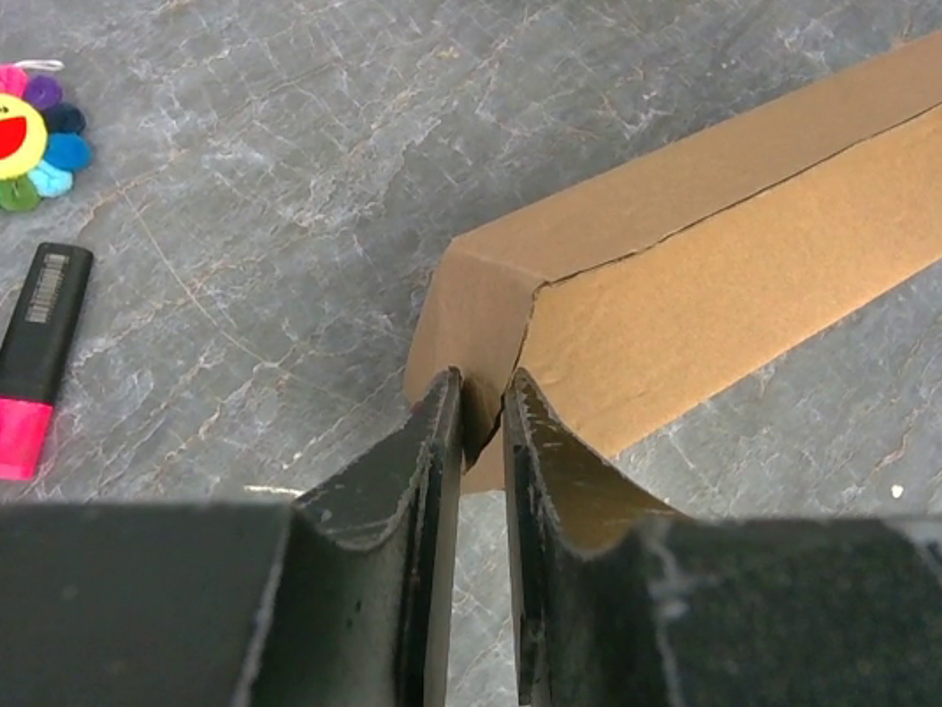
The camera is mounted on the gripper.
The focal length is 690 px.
Tell me whether the jaws would still fall short of the marker @ (28,371) once pushed 3 centimetres along their axis.
Yes.
Forward distance along the approach axis, fingertips to the flower toy? Measure in centimetres. A rough figure will do. Just the number.
18
My fingers vs the flower toy: how far apart, left to right? Measure in centimetres. A rough figure will do.
left: 22
